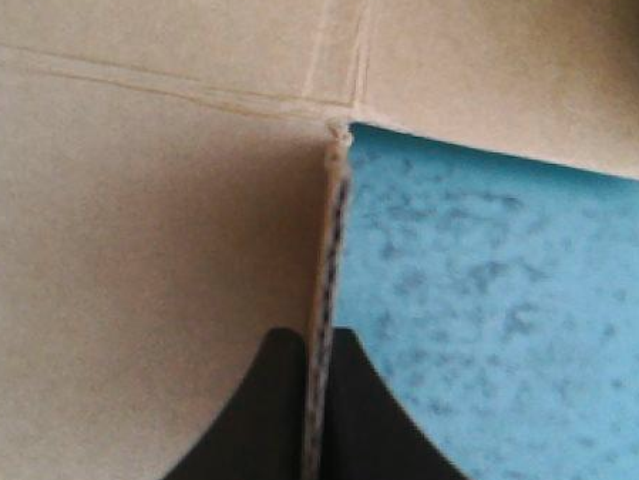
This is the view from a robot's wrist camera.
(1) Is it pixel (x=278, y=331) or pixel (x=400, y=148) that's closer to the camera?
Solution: Closer: pixel (x=278, y=331)
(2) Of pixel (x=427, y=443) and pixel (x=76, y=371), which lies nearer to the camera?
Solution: The nearer one is pixel (x=427, y=443).
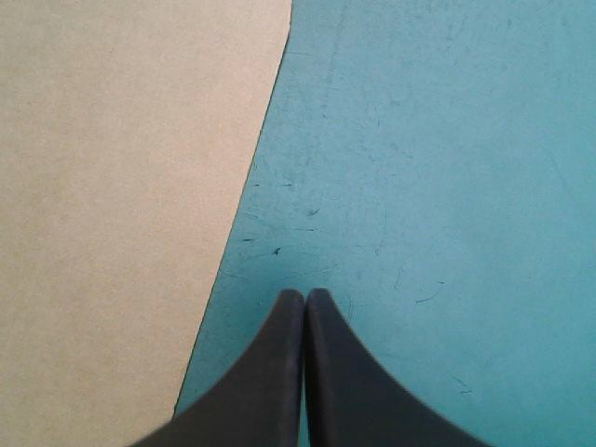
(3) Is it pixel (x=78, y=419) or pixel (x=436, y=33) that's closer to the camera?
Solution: Closer: pixel (x=78, y=419)
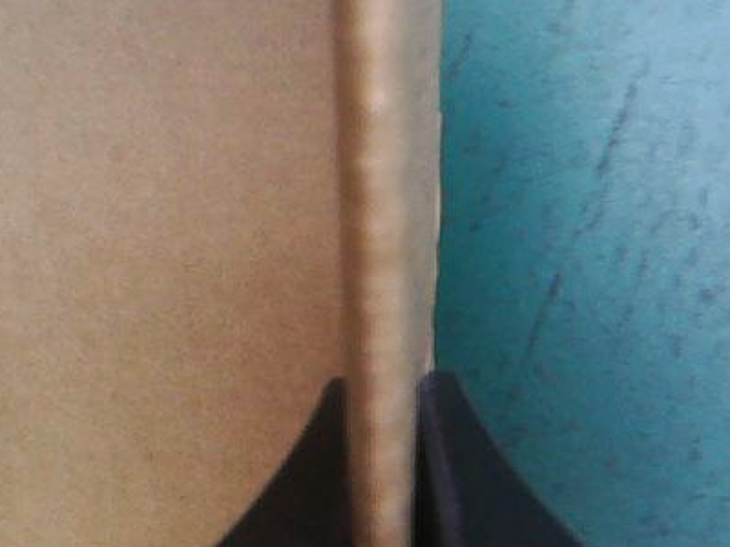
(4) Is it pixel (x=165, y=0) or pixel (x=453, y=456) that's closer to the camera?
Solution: Closer: pixel (x=453, y=456)
